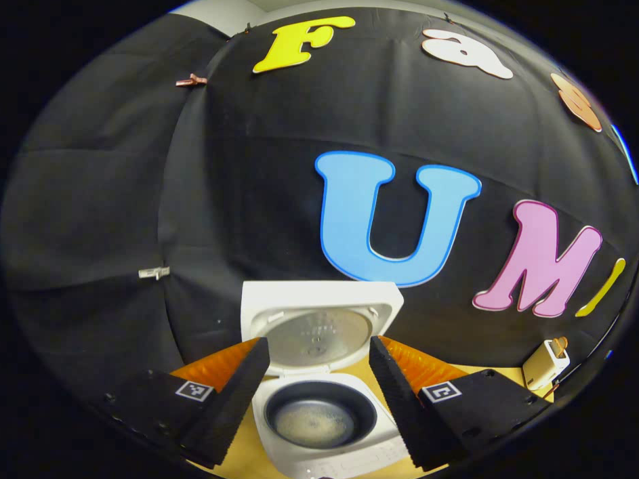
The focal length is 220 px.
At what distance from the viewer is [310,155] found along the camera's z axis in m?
0.45

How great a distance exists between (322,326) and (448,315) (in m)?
0.37

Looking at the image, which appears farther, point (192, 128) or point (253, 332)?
point (192, 128)

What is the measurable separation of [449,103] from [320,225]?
42.7 centimetres

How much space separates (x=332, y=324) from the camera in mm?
296

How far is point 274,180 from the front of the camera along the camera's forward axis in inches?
20.01

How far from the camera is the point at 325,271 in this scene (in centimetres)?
54.1

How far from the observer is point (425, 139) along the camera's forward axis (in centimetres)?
34.7

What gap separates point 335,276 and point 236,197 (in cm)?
36.5

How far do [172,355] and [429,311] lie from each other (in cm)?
85.2

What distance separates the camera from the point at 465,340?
46.1 cm

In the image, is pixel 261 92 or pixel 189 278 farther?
pixel 189 278

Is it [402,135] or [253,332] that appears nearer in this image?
[253,332]

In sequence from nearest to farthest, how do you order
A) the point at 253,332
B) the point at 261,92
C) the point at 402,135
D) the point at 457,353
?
the point at 253,332
the point at 402,135
the point at 261,92
the point at 457,353

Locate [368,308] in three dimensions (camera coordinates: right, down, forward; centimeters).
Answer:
(7.3, 11.5, 29.8)

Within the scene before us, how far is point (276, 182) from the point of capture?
1.662 feet

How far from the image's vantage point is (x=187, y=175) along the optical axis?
547 mm

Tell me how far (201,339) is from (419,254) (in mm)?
779

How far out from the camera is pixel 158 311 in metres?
0.53

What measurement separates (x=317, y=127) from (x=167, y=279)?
0.66m

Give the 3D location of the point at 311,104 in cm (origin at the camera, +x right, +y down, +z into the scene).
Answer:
(-1.9, -35.0, 40.8)

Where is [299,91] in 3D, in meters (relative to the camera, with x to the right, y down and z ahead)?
(-0.049, -0.402, 0.404)

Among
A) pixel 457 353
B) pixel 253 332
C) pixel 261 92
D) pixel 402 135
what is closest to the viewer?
pixel 253 332
